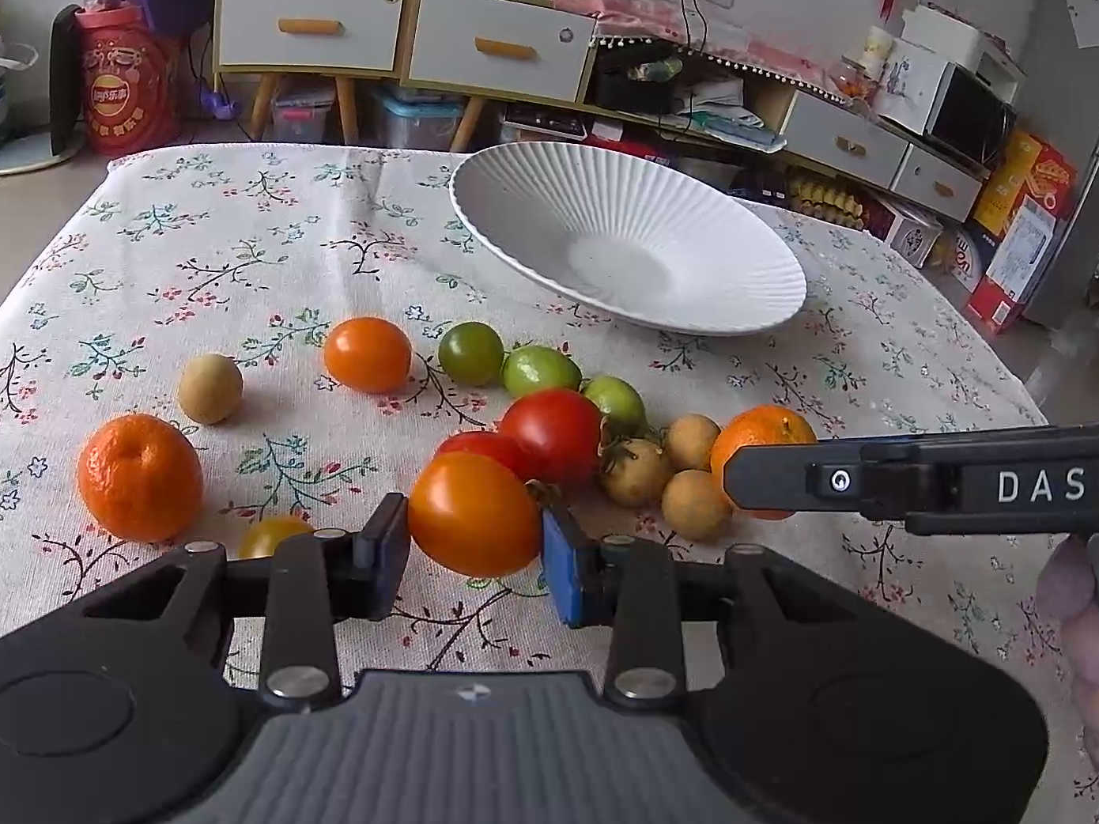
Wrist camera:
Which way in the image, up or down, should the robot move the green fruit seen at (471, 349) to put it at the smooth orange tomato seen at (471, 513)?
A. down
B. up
A.
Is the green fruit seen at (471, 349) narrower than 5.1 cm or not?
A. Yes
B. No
A.
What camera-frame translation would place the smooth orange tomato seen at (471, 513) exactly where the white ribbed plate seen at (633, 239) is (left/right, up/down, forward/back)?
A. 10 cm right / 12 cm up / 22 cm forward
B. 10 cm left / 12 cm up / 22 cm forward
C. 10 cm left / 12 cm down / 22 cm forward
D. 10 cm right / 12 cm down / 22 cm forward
A.
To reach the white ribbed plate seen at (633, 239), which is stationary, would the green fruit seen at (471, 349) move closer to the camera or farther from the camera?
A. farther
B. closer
A.
